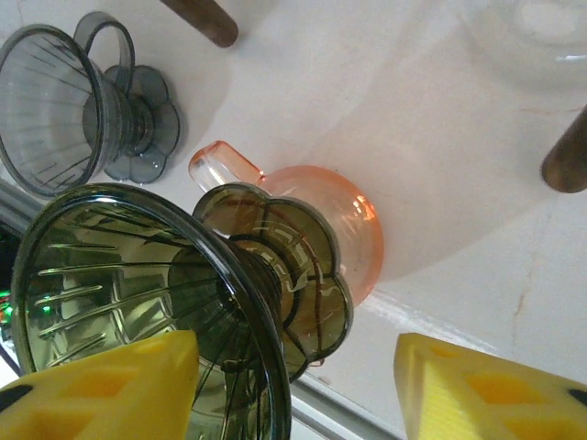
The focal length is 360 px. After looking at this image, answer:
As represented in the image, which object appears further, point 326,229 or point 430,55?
point 430,55

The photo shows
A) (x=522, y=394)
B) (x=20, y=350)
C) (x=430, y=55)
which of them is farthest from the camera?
(x=430, y=55)

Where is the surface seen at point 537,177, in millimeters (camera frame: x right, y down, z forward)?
(134, -23, 194)

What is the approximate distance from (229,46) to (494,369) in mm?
240

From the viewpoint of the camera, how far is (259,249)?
6.25 inches

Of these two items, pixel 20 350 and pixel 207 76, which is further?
pixel 207 76

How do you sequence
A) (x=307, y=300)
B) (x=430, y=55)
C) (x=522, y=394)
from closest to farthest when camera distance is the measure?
(x=522, y=394) < (x=307, y=300) < (x=430, y=55)

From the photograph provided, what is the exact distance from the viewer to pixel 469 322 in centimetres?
21.8

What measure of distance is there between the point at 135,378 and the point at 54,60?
24.6 centimetres

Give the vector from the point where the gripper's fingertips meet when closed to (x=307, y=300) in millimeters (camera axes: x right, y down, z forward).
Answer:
(5, 0, 59)

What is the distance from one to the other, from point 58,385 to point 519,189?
220mm

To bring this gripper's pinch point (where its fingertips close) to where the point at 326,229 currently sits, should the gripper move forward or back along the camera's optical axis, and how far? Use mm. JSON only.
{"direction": "forward", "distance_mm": 53}

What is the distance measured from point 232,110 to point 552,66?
0.633 feet

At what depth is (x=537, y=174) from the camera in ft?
0.64

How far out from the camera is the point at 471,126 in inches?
7.98

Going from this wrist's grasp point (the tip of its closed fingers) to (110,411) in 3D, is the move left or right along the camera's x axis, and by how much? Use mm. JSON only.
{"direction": "left", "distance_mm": 30}

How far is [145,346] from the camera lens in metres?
0.08

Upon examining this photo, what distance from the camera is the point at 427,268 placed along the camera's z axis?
223 millimetres

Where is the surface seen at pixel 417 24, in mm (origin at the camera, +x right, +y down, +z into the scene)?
(73, -113, 206)

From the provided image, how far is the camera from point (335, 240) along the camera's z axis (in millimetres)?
148

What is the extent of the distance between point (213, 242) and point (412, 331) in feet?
0.63

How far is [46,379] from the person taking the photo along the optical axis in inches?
2.59

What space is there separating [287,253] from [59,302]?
86mm

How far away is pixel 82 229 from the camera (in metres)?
0.12

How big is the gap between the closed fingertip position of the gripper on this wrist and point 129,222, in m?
0.07

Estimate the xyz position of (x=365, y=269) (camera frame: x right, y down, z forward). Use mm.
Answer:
(47, 32, 233)

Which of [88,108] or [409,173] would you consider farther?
[88,108]
